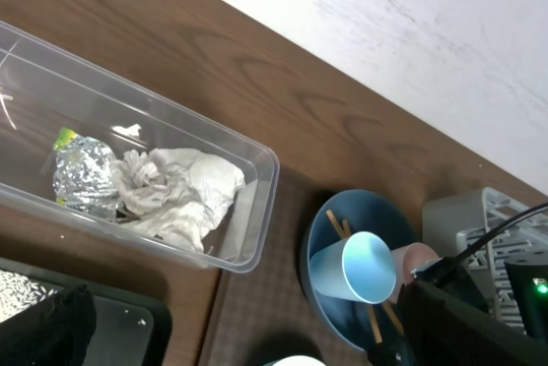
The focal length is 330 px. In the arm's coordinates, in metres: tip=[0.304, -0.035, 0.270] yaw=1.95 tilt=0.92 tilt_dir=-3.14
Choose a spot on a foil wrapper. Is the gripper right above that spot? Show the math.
Foil wrapper: pixel (83, 186)
Going straight down, the gripper lands at: (122, 308)
Gap right in the image: about -0.054 m
Gap up in the image: about 0.112 m
Image right, in the arm's axes = (cos(yaw), sin(yaw)) = (cos(1.95), sin(1.95)) = (-0.370, 0.929)
Image up, in the arm's axes = (-sin(yaw), cos(yaw)) = (-0.929, -0.370)
Move = gap right * image right + gap up * image up = -0.054 * (-0.370, 0.929) + 0.112 * (-0.929, -0.370) = (-0.084, -0.092) m
Target = tip + move = (0.304, -0.035) + (-0.084, -0.092) = (0.220, -0.127) m
Distance to move = sqrt((-0.084)^2 + (-0.092)^2) = 0.125 m
Lined up (within 0.02 m)? 0.125 >= 0.02, so no
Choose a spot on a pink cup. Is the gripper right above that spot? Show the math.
Pink cup: pixel (415, 254)
Going straight down, the gripper lands at: (122, 308)
Gap right in the image: about 0.315 m
Gap up in the image: about 0.063 m
Image right, in the arm's axes = (cos(yaw), sin(yaw)) = (cos(1.95), sin(1.95)) = (-0.370, 0.929)
Image up, in the arm's axes = (-sin(yaw), cos(yaw)) = (-0.929, -0.370)
Move = gap right * image right + gap up * image up = 0.315 * (-0.370, 0.929) + 0.063 * (-0.929, -0.370) = (-0.175, 0.269) m
Target = tip + move = (0.304, -0.035) + (-0.175, 0.269) = (0.129, 0.234) m
Distance to move = sqrt((-0.175)^2 + 0.269^2) = 0.321 m
Lined up (within 0.02 m)? 0.321 >= 0.02, so no
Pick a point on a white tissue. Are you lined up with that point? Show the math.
White tissue: pixel (178, 184)
Going straight down, the gripper lands at: (122, 308)
Gap right in the image: about 0.036 m
Gap up in the image: about 0.126 m
Image right, in the arm's axes = (cos(yaw), sin(yaw)) = (cos(1.95), sin(1.95)) = (-0.370, 0.929)
Image up, in the arm's axes = (-sin(yaw), cos(yaw)) = (-0.929, -0.370)
Move = gap right * image right + gap up * image up = 0.036 * (-0.370, 0.929) + 0.126 * (-0.929, -0.370) = (-0.130, -0.013) m
Target = tip + move = (0.304, -0.035) + (-0.130, -0.013) = (0.174, -0.048) m
Distance to move = sqrt((-0.130)^2 + (-0.013)^2) = 0.131 m
Lined up (within 0.02 m)? 0.131 >= 0.02, so no
